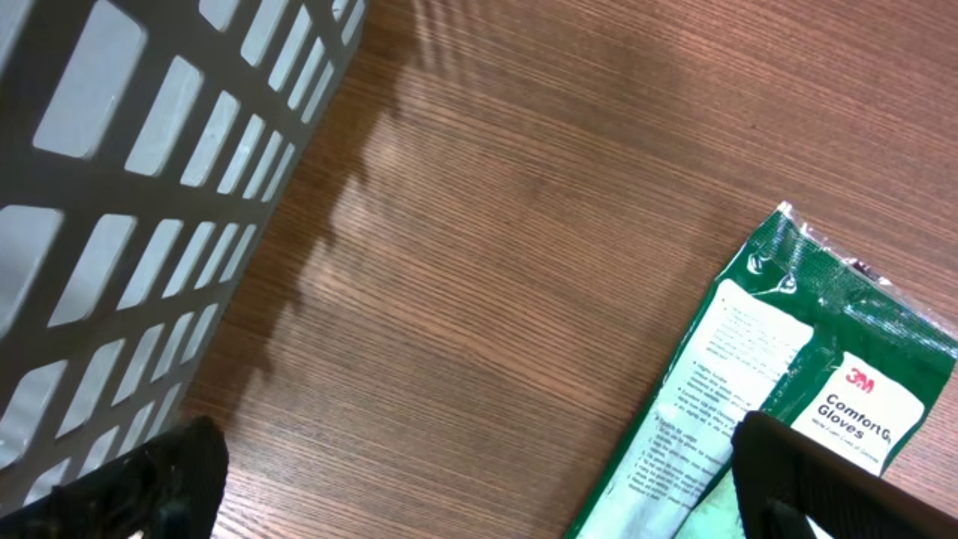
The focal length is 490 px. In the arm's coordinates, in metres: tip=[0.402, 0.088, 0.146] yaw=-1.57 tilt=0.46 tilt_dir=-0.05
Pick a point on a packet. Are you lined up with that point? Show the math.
Packet: at (810, 346)
Where the gripper would land: (470, 337)
Offset right in the picture ~ 0.172 m
Offset up in the picture ~ -0.002 m
Picture right, in the arm's axes = (cos(yaw), sin(yaw)) = (cos(-1.57), sin(-1.57)) = (0.001, -1.000)
Picture up, in the arm's axes = (-sin(yaw), cos(yaw)) = (1.000, 0.001)
Move = offset right * picture right + offset up * picture up = 0.172 * (0.001, -1.000) + (-0.002) * (1.000, 0.001) = (-0.002, -0.172) m
Goal = tip + move = (0.402, 0.088) + (-0.002, -0.172) = (0.400, -0.084) m
Length of the move = sqrt((-0.002)**2 + (-0.172)**2) = 0.172 m
Lined up (within 0.02 m)? 0.172 >= 0.02, so no
